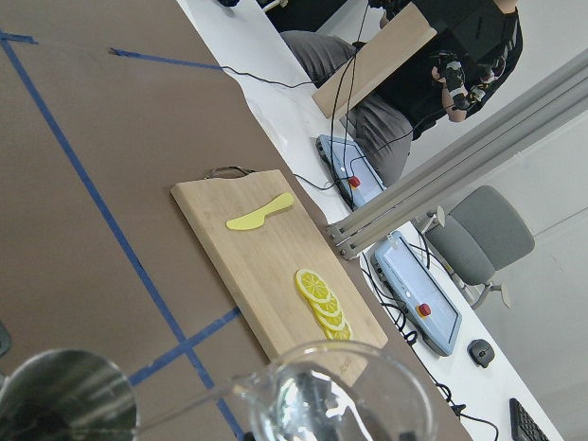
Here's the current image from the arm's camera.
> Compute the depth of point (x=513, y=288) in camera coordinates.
About 245.6 centimetres.
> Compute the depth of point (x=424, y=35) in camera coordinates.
About 121.6 centimetres.
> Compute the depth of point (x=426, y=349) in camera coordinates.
About 101.8 centimetres.
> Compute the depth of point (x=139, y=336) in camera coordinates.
About 41.2 centimetres.
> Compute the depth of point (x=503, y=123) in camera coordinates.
About 59.3 centimetres.
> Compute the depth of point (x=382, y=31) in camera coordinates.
About 125.6 centimetres.
